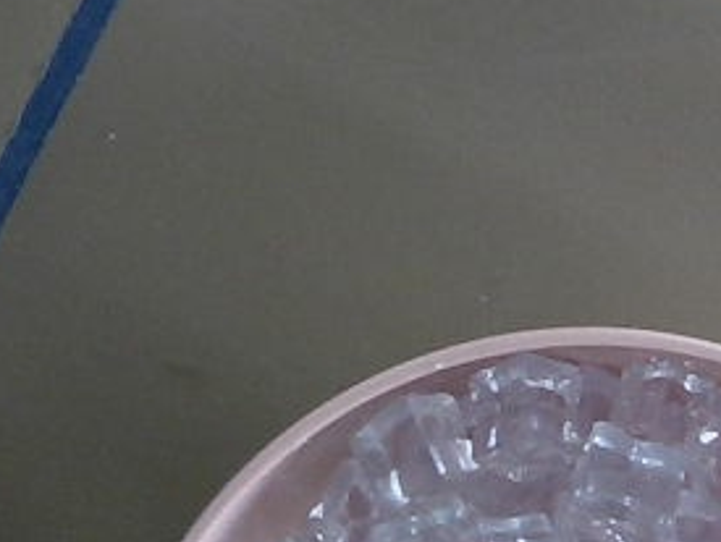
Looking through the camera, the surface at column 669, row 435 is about 293 millimeters away.
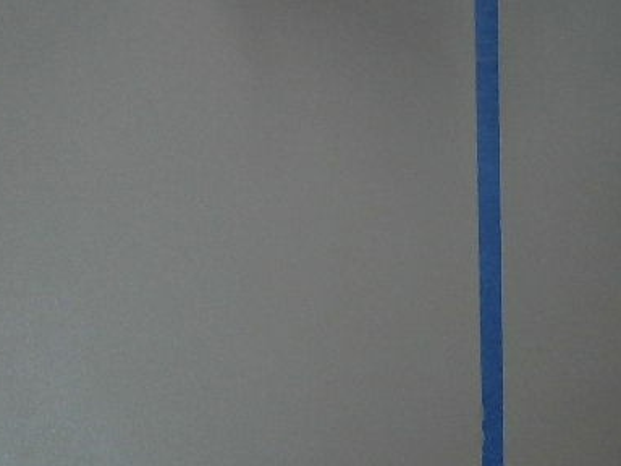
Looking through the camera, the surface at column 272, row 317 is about 347 millimeters away.
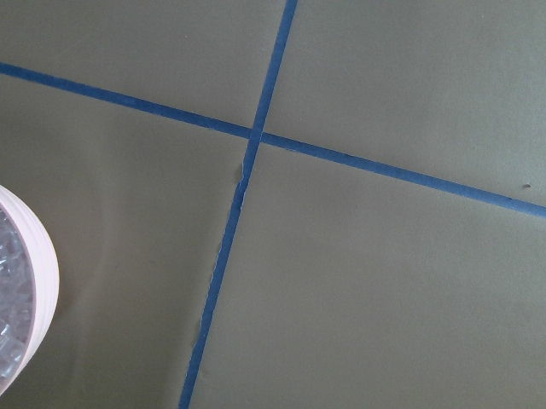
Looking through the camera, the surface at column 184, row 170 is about 370 millimeters away.
